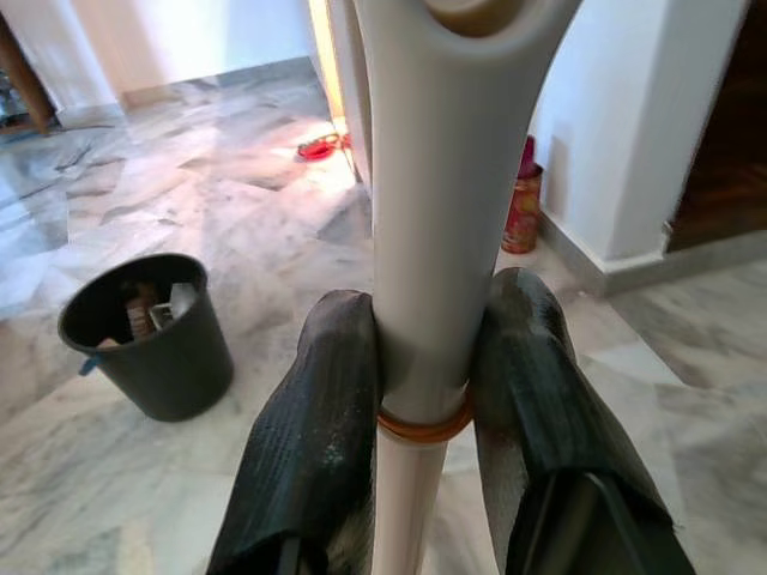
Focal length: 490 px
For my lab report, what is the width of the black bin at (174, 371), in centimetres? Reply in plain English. The width across the black bin at (174, 371) works out to 32.9 centimetres.
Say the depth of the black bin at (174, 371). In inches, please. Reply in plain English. The z-distance from the camera to the black bin at (174, 371) is 34.9 inches.
